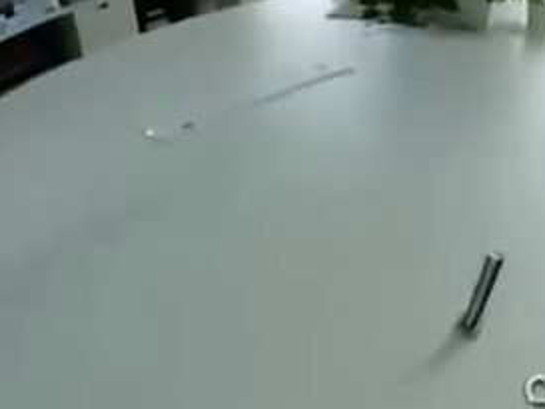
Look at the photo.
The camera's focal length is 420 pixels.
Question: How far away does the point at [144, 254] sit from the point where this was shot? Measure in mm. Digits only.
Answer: 303

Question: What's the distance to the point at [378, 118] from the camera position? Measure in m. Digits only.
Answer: 0.439

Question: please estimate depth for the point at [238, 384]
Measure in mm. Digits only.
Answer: 211

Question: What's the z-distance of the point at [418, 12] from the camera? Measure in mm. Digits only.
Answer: 764

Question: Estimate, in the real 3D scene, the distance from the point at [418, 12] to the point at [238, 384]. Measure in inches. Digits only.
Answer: 31.6

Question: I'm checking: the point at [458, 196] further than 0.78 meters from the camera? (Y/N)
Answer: N

